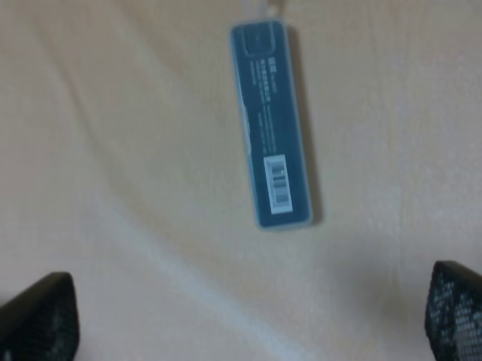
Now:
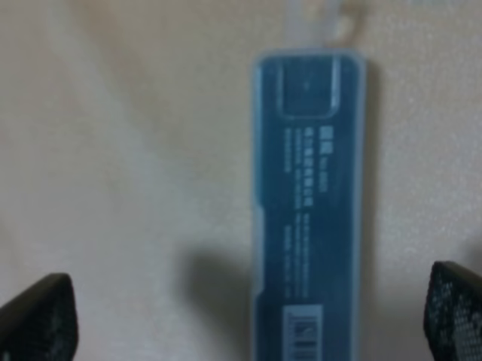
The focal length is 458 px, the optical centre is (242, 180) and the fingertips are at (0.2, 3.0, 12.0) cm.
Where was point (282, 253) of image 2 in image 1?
[259, 128]
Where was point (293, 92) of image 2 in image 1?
[250, 42]
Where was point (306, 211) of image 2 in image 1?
[268, 104]
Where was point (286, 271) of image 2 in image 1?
[262, 138]
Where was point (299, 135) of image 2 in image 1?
[257, 64]
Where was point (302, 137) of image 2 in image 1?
[259, 64]
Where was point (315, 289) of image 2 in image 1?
[279, 146]
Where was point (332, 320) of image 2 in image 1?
[291, 162]
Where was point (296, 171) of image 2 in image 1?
[259, 83]
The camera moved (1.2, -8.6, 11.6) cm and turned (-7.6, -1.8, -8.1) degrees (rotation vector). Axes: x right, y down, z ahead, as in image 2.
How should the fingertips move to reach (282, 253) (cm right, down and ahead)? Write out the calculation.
In image 1: (259, 128)
Lens distortion: small
Corrected for the turn = (259, 128) rotated by (7.6, 1.8, 8.1) degrees = (286, 69)
Shift in y = 69 - 253 = -184 px
Pixels from centre = 69 - 180 = -111 px
Depth = (focal length · move down - pixels from centre · move ahead) / shift = (458 · (-8.6) - (-111) · 11.6) / (-184) = (-3938.8 - (-1287.6)) / (-184) = -2651.2 / (-184) = 14.4 cm
Right of the camera = (x - centre x) · depth / focal length = (282 - 242) · 14.4 / 458 = 1.3 cm
Down from the camera = (y - centre y) · depth / focal length = (253 - 180) · 14.4 / 458 = 2.3 cm
Offset = (right, down, depth) - fingertips = (1.3, 2.3, 14.4) - (0.2, 3.0, 12.0) = (1.1, -0.7, 2.4) cm
If I closed now, would that point be between the fingertips? no
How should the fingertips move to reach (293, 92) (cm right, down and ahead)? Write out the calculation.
In image 1: (250, 42)
Lens distortion: small
Corrected for the turn = (250, 42) rotated by (7.6, 1.8, 8.1) degrees = (290, -24)
Shift in y = -24 - 92 = -116 px
Pixels from centre = -24 - 180 = -204 px
Depth = (focal length · move down - pixels from centre · move ahead) / shift = (458 · (-8.6) - (-204) · 11.6) / (-116) = (-3938.8 - (-2366.4)) / (-116) = -1572.4 / (-116) = 13.6 cm
Right of the camera = (x - centre x) · depth / focal length = (293 - 242) · 13.6 / 458 = 1.5 cm
Down from the camera = (y - centre y) · depth / focal length = (92 - 180) · 13.6 / 458 = -2.6 cm
Offset = (right, down, depth) - fingertips = (1.5, -2.6, 13.6) - (0.2, 3.0, 12.0) = (1.3, -5.6, 1.6) cm
If I closed now, would that point be between the fingertips? no
